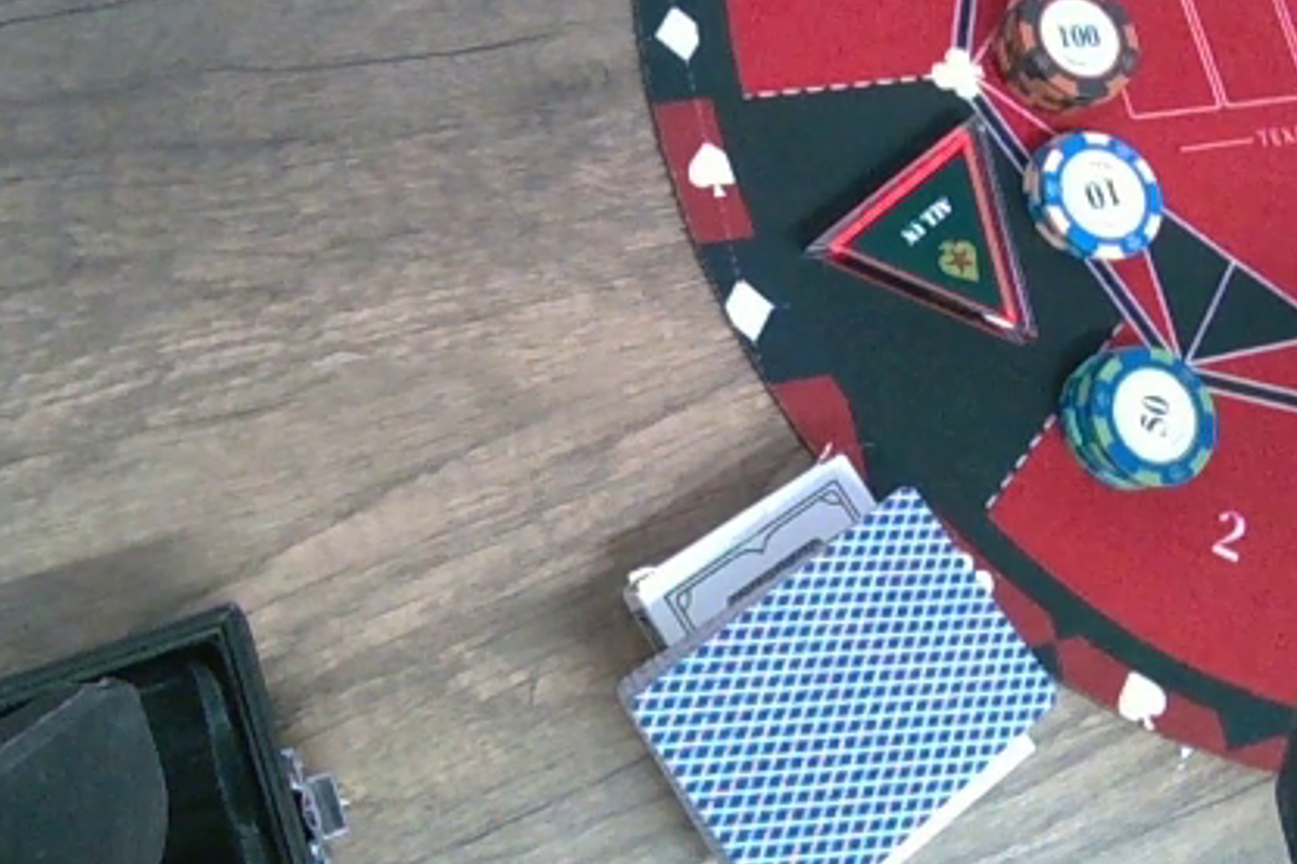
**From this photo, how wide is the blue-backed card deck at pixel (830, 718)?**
8.7cm

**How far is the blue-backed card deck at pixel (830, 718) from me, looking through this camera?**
27.6cm

